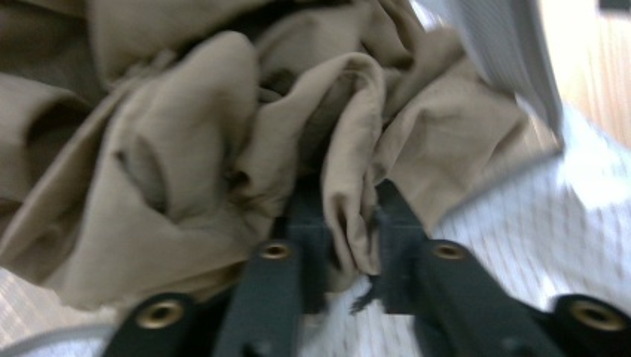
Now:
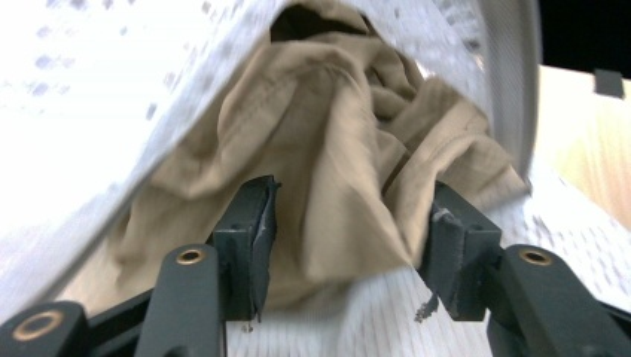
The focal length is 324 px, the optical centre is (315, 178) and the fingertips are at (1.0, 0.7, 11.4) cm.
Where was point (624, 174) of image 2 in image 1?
[627, 96]
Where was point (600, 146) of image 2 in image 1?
[601, 68]
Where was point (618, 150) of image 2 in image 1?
[621, 72]
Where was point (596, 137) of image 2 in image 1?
[597, 60]
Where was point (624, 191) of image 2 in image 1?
[626, 113]
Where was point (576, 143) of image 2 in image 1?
[576, 67]
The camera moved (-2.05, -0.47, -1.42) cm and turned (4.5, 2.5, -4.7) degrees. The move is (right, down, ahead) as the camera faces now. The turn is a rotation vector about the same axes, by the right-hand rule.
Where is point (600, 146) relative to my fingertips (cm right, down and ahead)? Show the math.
In image 1: (601, 68)
Lens distortion: too large to triangulate
Estimated depth ≈ 24.9 cm
Right of the camera ≈ 22.1 cm
Down from the camera ≈ -2.5 cm
From the fingertips = (right, down, depth) - fingertips = (22.1, -2.5, 24.9) - (1.0, 0.7, 11.4) = (21.1, -3.2, 13.5) cm
Between the fingers? no
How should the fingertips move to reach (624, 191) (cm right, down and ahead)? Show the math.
In image 1: (626, 113)
Lens distortion: too large to triangulate
Estimated depth ≈ 21.7 cm
Right of the camera ≈ 20.9 cm
Down from the camera ≈ 0.8 cm
From the fingertips = (right, down, depth) - fingertips = (20.9, 0.8, 21.7) - (1.0, 0.7, 11.4) = (19.9, 0.1, 10.3) cm
Between the fingers? no
